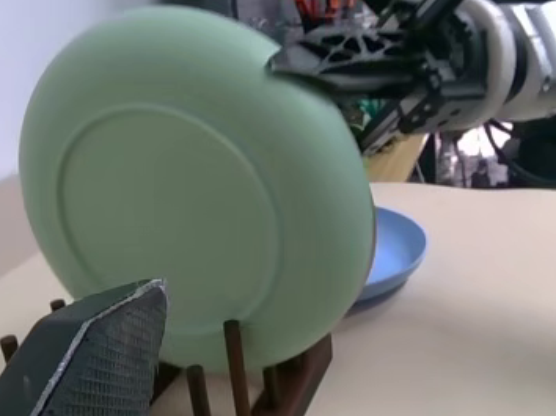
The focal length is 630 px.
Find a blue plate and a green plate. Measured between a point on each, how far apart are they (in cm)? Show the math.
Blue plate: pixel (399, 250), depth ~ 55.6 cm
Green plate: pixel (190, 168), depth ~ 28.2 cm
Difference in the image plane ~ 13.1 cm
Depth difference = 55.6 - 28.2 = 27.4 cm
Distance = sqrt(difference in the image plane**2 + depth difference**2) = sqrt(13.1**2 + 27.4**2) = 30.4 cm
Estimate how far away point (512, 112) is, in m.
0.352
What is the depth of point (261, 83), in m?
0.265
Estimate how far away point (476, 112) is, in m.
0.334
